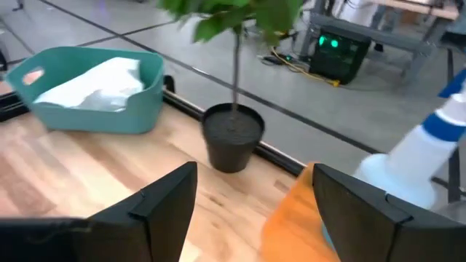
Can you estimate how wide the black pot @ (x=230, y=146) actually is?
[A] 5 cm [B] 11 cm [C] 2 cm
Answer:
B
How far back from the lens is the black pot @ (x=230, y=146)?
[A] 40 cm [B] 28 cm [C] 19 cm
Answer:
A
